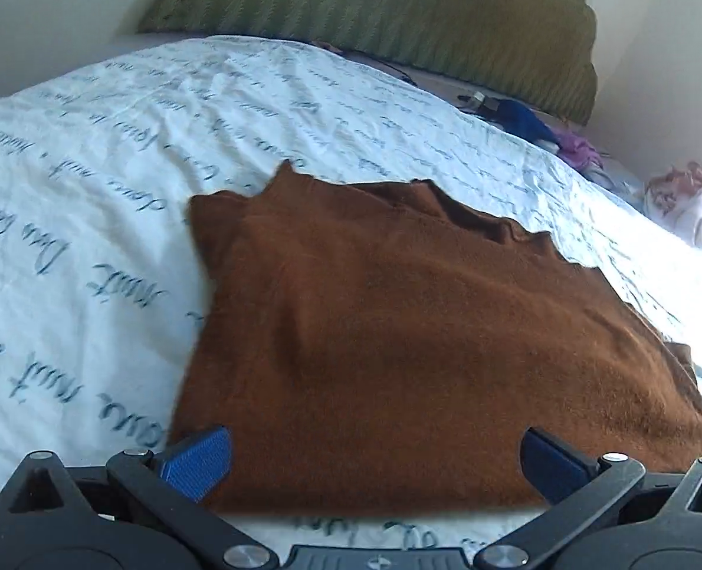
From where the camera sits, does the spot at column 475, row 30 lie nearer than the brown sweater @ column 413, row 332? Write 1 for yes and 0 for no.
0

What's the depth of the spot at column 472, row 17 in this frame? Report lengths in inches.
roughly 46.6 inches

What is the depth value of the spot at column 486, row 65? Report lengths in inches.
roughly 54.1 inches

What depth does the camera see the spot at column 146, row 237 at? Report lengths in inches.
roughly 8.9 inches

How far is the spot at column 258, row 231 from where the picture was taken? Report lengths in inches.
roughly 9.4 inches

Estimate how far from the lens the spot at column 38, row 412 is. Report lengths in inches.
roughly 5.4 inches

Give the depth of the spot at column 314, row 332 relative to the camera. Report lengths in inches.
roughly 8.4 inches

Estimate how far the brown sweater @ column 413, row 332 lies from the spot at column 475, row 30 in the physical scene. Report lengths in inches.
roughly 53.6 inches

